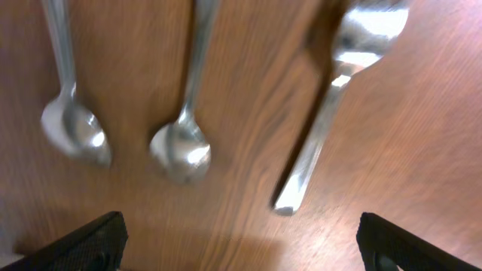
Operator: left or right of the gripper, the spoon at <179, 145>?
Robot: left
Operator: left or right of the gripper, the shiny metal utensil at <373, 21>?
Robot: right
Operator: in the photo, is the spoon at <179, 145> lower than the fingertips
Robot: no
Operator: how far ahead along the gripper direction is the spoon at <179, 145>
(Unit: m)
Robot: 0.084
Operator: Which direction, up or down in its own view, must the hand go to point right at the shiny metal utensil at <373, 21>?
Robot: up
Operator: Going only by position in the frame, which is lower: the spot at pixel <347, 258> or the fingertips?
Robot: the spot at pixel <347, 258>
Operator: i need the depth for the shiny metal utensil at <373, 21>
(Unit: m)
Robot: 0.129
